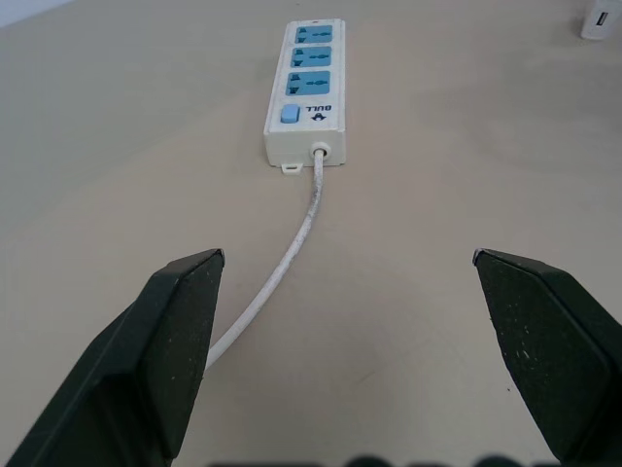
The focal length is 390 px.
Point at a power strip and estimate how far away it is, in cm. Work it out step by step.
Location: (308, 92)
Opposite edges: (271, 96), (344, 96)
Span in the image = 344 - 271 = 73 px
Real span ~ 5.0 cm
Depth = focal length * real span / span in the image = 390 * 5.0 / 73 = 26.7 cm
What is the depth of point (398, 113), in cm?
29.6
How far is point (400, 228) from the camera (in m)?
0.228
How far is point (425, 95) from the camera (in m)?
0.307
